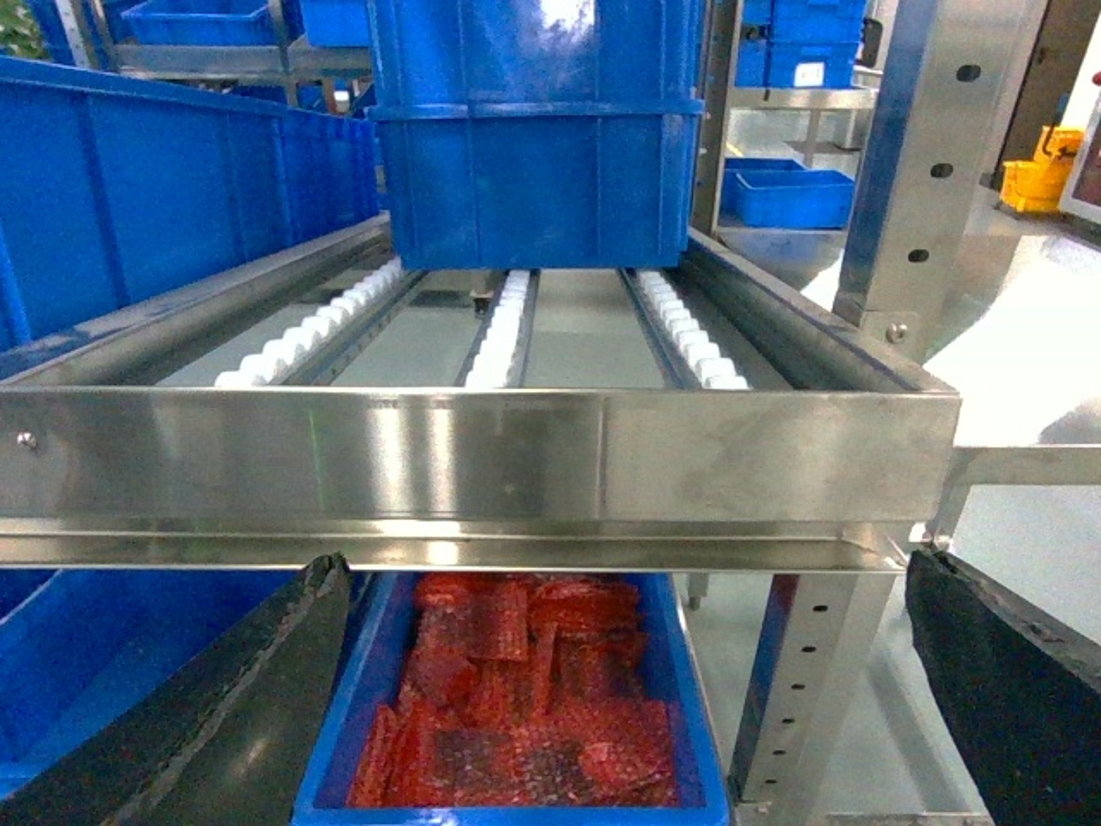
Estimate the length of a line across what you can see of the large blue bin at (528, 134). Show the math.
Physical size ≈ 32.4 cm
Endpoints: (381, 134), (694, 134)
Apparent size = 694 - 381 = 313 px
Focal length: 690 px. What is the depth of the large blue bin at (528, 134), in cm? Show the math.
Depth = focal length × physical size / apparent size = 690 × 32.4 / 313 = 71.4 cm
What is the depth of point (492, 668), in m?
0.80
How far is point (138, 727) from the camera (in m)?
0.07
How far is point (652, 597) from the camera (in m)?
0.84
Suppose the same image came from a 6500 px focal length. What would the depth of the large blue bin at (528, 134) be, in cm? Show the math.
Depth = focal length × physical size / apparent size = 6500 × 32.4 / 313 = 672.8 cm
